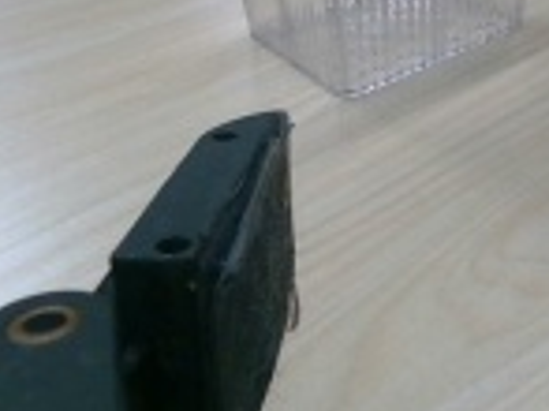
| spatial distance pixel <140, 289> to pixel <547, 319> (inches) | 6.7 |
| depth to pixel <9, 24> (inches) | 16.0 |
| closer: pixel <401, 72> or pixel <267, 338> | pixel <267, 338> |
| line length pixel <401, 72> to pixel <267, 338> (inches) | 9.6 |
